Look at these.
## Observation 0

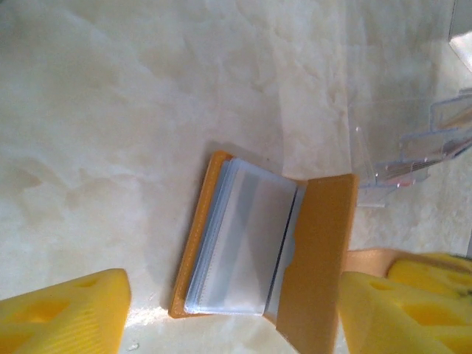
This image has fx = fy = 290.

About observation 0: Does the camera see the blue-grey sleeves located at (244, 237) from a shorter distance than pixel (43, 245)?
No.
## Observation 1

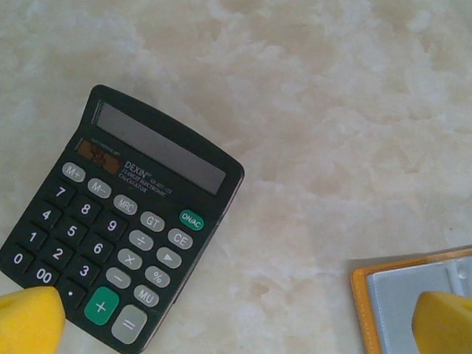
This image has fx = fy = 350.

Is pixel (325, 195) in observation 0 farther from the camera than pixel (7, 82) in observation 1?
No.
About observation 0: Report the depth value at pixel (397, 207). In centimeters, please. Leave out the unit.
35.5
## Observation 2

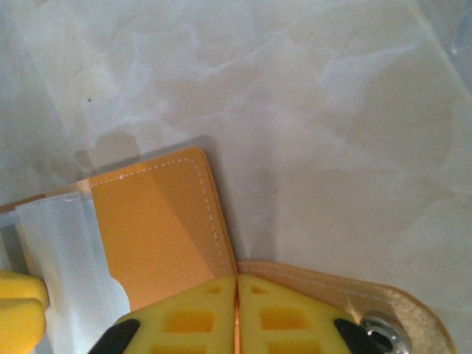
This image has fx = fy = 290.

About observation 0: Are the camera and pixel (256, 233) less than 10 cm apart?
No.
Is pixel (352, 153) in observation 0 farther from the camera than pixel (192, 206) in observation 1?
Yes.
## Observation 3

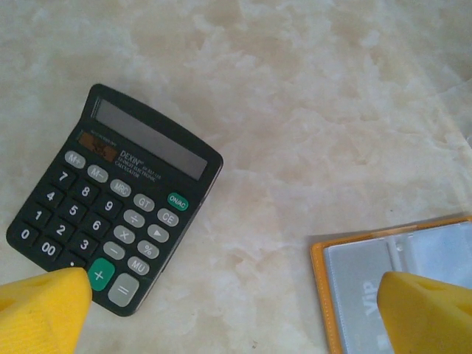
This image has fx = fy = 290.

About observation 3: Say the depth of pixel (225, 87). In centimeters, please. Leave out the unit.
27.4
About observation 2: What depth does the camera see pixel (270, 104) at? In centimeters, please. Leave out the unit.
8.3
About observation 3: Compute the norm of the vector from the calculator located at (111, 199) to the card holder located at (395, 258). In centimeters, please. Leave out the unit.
23.5
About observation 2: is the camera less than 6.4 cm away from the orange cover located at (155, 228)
No.
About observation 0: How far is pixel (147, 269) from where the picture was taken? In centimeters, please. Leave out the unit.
16.5
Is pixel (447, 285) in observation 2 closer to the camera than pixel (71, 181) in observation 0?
Yes.
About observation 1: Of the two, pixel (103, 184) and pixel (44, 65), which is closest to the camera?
pixel (103, 184)
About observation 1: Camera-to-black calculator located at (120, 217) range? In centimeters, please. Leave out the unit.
23.0
